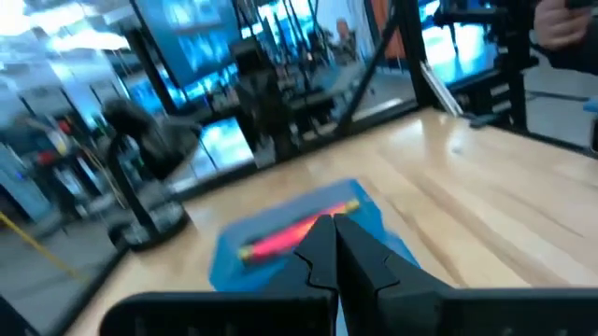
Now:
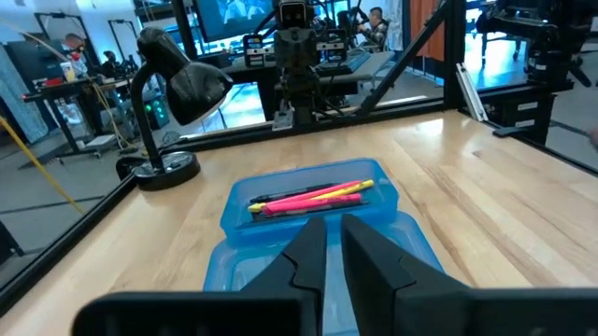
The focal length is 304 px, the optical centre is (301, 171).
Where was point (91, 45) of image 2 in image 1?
[77, 112]
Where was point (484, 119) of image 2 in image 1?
[459, 112]
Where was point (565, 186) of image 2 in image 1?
[548, 168]
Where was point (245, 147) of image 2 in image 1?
[232, 187]
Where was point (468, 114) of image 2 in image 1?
[443, 110]
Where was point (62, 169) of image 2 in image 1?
[65, 238]
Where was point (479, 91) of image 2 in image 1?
[449, 84]
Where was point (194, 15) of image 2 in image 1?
[164, 69]
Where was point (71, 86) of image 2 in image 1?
[64, 158]
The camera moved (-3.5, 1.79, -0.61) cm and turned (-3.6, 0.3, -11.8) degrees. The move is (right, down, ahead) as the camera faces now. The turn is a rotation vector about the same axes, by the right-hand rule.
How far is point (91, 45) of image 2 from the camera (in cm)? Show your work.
Match in image 1: (77, 112)
Lens distortion: small
Corrected for the turn = (77, 112) rotated by (3.6, -0.3, 11.8) degrees = (89, 46)
Parallax in x = 89 - 91 = -2 px, too small to triangulate
Depth ≈ 434.8 cm
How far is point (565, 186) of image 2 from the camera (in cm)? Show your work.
Match in image 1: (548, 168)
Lens distortion: small
Corrected for the turn = (548, 168) rotated by (3.6, -0.3, 11.8) degrees = (542, 199)
Parallax in x = 542 - 565 = -23 px
Pixels from centre = 542 - 301 = 241 px
Depth = (focal length * move right - pixels from centre * move ahead) / parallax = (304 * (-3.5) - 241 * (-0.61)) / (-23) = (-1064 - (-147.01)) / (-23) = -916.99 / (-23) = 39.9 cm
